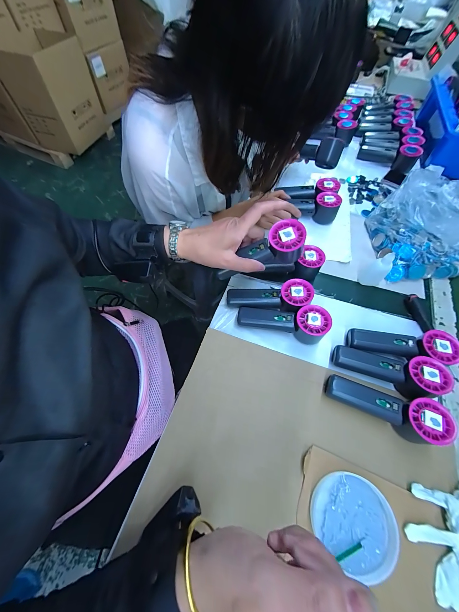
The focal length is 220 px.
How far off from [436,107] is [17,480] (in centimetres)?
134.2

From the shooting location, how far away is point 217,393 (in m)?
0.368

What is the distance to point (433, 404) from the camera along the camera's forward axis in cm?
31.5

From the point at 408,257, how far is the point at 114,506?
697 mm

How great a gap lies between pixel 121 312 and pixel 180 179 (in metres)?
0.278

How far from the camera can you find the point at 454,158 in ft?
2.083

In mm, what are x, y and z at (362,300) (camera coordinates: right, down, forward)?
(272, -12, 456)

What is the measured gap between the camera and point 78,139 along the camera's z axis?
1628 mm

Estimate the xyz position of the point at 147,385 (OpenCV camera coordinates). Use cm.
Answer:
(-13.9, 13.6, 38.2)

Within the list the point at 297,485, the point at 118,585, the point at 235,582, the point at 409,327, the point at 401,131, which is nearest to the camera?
the point at 235,582

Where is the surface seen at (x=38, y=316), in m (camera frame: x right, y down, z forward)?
(-0.155, 0.009, 0.182)

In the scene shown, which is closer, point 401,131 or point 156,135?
point 156,135

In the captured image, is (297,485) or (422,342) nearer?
(297,485)

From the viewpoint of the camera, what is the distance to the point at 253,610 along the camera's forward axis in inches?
5.63

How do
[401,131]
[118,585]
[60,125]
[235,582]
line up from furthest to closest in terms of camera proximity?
[60,125] > [401,131] > [118,585] > [235,582]

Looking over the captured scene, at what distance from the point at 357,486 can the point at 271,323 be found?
0.828 ft

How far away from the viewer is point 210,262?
0.347 metres

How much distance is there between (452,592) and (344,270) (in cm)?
47.0

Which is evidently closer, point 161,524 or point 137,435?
point 161,524

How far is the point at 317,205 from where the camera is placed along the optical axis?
542 mm

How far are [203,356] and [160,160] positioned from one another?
1.134ft

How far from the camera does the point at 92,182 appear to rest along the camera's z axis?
173.7cm

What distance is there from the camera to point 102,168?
1851mm
